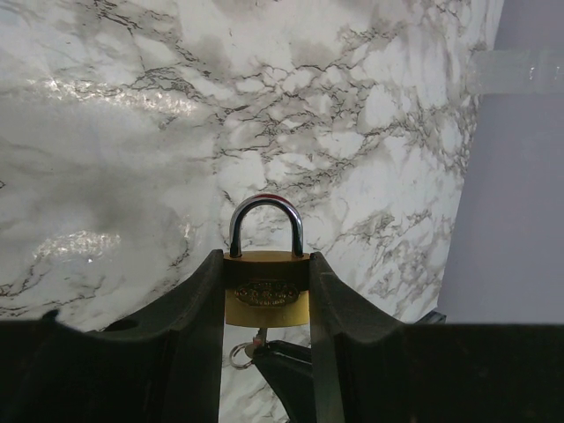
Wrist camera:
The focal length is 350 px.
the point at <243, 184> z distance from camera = 24.3 cm
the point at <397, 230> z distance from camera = 46.9 cm
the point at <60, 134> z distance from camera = 15.4 cm
